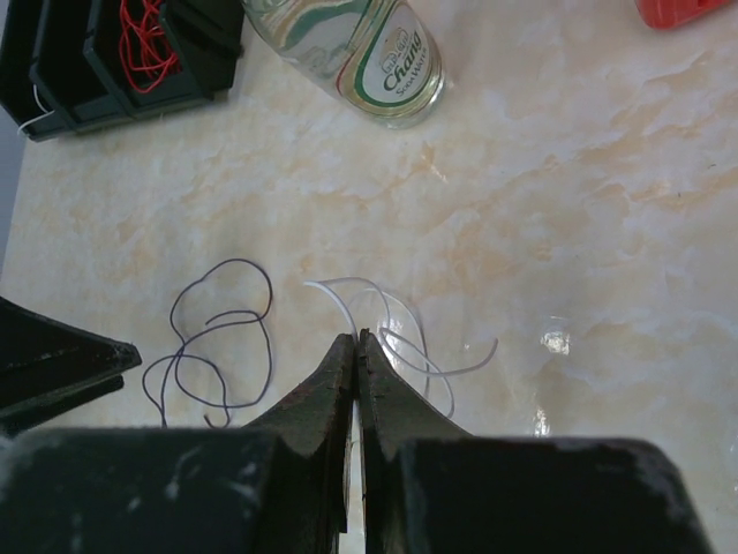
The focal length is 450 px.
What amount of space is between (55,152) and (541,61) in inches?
24.80

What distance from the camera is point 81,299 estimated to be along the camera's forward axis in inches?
20.08

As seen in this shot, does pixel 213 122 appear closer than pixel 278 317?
No

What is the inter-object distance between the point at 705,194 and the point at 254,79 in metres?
0.346

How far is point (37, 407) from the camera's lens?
322mm

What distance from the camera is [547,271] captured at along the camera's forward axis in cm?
23.7

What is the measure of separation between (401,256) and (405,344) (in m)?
0.055

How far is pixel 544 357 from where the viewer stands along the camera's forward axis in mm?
232

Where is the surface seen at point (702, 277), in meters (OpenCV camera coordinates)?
(0.150, -0.001, 0.200)

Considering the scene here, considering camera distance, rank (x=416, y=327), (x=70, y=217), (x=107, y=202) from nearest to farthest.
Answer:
(x=416, y=327) < (x=107, y=202) < (x=70, y=217)

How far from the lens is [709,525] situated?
18.7cm

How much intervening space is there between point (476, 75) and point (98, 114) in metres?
0.409

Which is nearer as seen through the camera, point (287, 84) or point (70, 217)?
point (287, 84)

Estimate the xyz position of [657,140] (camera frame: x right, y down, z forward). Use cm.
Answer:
(14.1, -6.8, 21.7)

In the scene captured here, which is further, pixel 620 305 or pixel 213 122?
pixel 213 122

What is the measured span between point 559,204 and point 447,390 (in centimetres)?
11.9

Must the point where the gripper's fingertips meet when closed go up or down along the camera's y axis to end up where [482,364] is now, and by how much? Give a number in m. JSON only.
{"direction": "down", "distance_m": 0.026}

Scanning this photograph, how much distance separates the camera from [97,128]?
547mm

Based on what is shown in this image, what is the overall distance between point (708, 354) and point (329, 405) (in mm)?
189

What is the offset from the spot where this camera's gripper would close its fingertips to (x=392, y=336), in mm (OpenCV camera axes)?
(19, 15, 134)

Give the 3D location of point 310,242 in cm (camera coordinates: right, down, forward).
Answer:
(-4.3, -2.8, 33.1)

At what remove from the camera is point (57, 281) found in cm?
54.9

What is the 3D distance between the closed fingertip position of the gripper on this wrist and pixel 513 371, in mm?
125

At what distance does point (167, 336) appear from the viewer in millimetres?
410

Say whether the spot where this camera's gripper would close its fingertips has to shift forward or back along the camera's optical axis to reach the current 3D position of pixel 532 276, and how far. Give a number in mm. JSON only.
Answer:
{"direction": "forward", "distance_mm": 93}

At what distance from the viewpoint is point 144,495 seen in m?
0.030

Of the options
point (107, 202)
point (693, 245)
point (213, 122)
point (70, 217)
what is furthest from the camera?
point (70, 217)
